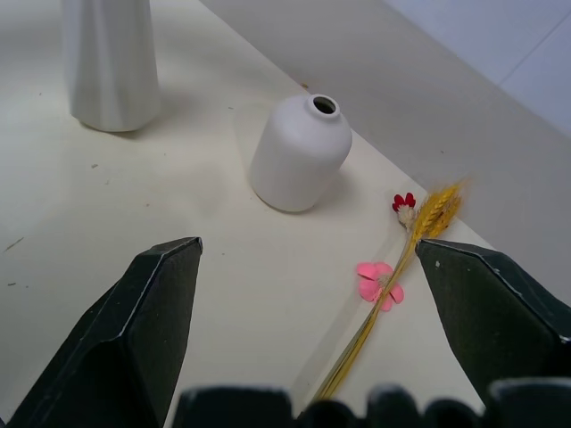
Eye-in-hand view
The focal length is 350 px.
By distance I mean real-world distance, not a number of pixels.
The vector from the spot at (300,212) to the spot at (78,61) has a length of 21.0 centimeters.
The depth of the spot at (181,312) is 8.5 centimeters.
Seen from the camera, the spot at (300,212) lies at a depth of 32.5 centimeters.
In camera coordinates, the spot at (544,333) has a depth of 5.9 centimeters.
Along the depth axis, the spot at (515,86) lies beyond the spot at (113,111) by 34.7 centimeters.
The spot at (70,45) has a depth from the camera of 24.5 centimeters.
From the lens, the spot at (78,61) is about 25.4 centimeters away.
